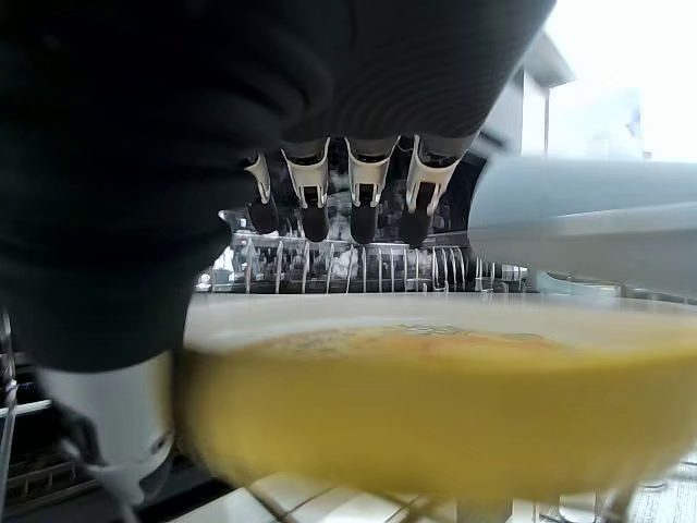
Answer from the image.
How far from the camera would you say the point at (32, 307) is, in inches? approx. 2.6 inches
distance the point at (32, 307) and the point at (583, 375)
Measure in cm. approx. 11.6 centimeters
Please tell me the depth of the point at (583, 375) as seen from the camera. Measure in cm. approx. 7.8 centimeters
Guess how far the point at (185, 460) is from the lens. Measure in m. approx. 0.174 meters
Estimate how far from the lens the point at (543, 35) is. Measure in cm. approx. 42.1 centimeters
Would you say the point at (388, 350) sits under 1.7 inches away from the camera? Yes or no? no
